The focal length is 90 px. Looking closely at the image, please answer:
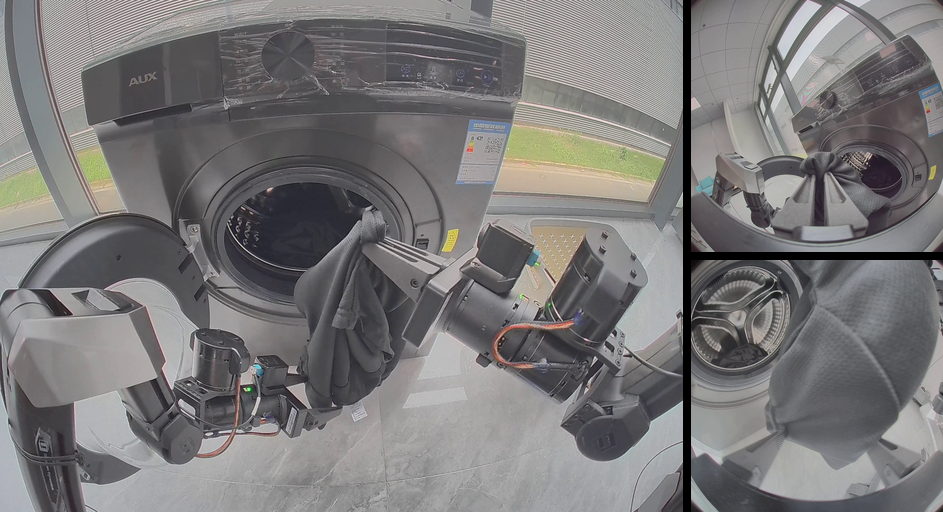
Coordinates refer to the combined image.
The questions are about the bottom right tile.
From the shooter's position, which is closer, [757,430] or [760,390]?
[760,390]

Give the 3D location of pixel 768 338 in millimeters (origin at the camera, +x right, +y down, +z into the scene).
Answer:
(-295, -283, 432)

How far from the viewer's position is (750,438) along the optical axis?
12.29 inches

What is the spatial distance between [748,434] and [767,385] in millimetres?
286

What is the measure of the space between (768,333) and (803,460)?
2.295 feet

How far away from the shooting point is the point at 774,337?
0.45 metres

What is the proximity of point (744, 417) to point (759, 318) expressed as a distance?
45.3 cm

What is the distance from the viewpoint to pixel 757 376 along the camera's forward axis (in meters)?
0.22

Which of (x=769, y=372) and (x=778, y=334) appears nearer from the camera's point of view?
(x=769, y=372)

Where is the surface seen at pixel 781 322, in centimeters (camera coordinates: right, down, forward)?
(-20.9, -37.1, 40.9)

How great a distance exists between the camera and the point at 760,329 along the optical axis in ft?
1.17

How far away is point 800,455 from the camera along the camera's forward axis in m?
0.34

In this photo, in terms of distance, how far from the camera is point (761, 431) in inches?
14.13

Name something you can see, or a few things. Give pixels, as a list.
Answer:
- drum (727, 299)
- dark garment (740, 356)

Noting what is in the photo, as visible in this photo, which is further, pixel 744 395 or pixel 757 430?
pixel 757 430

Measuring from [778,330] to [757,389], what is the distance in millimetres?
400

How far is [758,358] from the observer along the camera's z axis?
26.9 cm

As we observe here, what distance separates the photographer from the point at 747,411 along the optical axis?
0.24m
